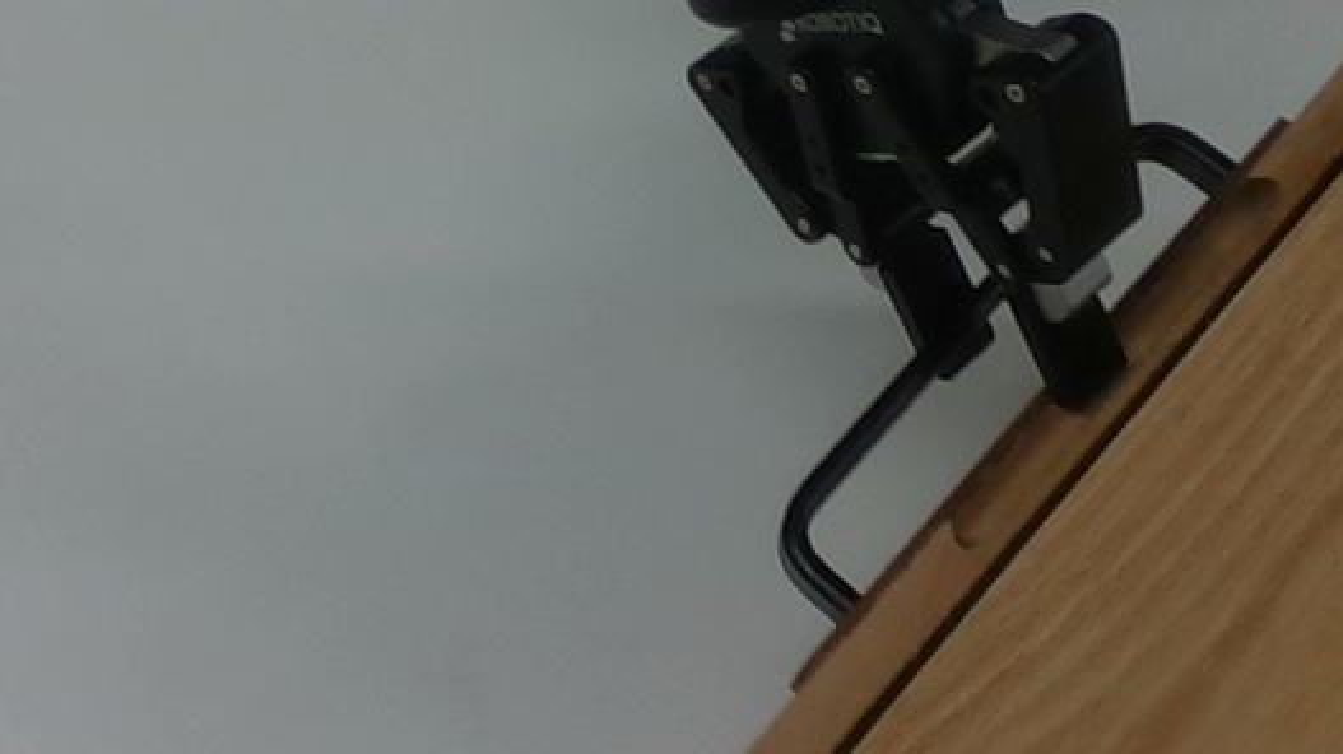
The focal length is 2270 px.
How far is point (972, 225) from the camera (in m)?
0.548
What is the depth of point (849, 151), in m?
0.576
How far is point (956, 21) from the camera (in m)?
0.526
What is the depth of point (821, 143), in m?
0.572
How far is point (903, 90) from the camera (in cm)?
54.0
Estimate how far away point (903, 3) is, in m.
0.526
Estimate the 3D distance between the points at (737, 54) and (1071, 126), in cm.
12.0
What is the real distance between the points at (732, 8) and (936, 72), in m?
0.050
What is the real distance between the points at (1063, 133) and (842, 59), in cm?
6.7
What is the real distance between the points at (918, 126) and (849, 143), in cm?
3.7
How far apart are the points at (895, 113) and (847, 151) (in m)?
0.040
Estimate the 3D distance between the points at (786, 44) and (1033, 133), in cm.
8.3
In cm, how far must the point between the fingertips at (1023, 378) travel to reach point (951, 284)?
3.2
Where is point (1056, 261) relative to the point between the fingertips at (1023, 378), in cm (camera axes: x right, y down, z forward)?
-0.5, -3.4, -6.3
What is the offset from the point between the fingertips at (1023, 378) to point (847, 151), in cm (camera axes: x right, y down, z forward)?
-4.8, -5.9, -1.5
